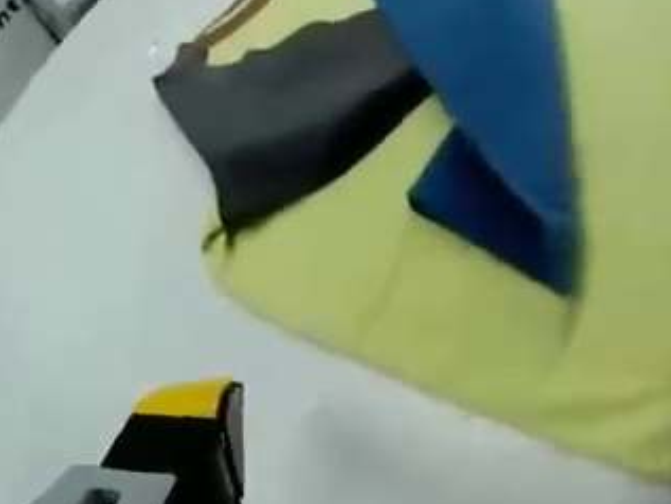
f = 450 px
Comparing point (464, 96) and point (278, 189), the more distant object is point (278, 189).
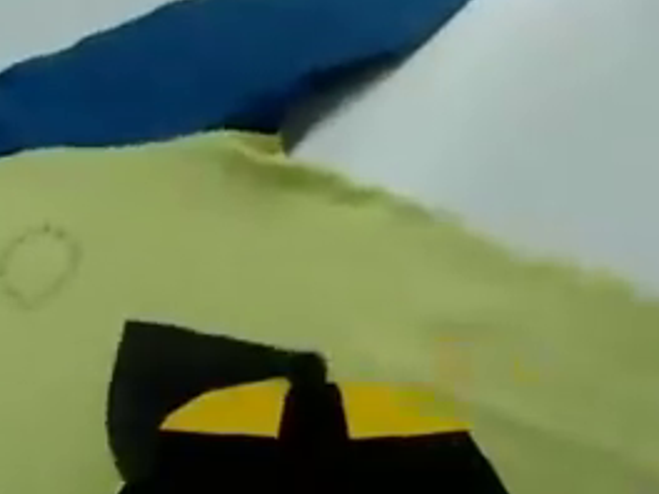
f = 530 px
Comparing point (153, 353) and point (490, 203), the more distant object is point (490, 203).
